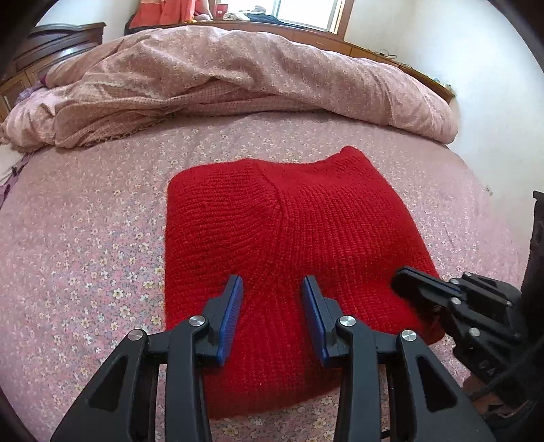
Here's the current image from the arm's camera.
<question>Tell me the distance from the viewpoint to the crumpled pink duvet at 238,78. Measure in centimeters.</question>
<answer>Approx. 29.7 cm.</answer>
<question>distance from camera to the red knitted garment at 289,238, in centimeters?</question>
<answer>Approx. 13.5 cm.</answer>
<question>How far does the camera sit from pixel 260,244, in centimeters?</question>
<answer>Approx. 13.1 cm.</answer>
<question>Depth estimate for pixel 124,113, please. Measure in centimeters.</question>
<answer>Approx. 28.2 cm.</answer>
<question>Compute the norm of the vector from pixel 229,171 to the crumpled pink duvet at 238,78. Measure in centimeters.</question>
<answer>Approx. 24.9 cm.</answer>
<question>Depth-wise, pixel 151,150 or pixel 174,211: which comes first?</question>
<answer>Pixel 174,211.</answer>
